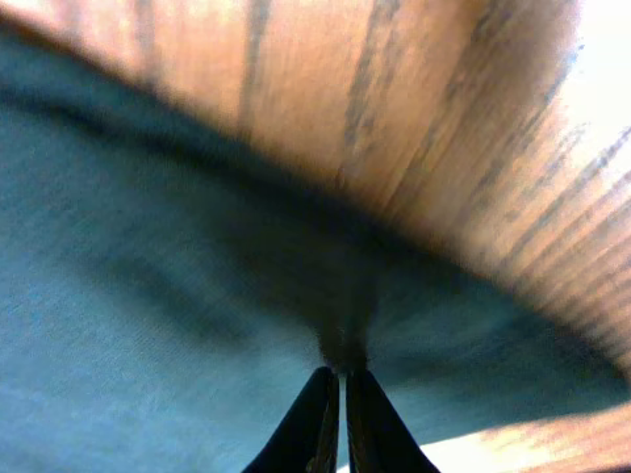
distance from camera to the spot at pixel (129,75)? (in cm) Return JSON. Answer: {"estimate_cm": 5.1}
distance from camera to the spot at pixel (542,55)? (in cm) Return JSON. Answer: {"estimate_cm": 4.0}
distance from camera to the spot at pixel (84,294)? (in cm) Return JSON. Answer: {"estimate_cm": 9.3}
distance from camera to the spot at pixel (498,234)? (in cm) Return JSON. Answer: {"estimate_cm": 6.1}
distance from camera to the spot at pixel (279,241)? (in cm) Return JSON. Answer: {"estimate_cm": 7.0}
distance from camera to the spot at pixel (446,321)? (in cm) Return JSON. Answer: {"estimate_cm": 8.0}
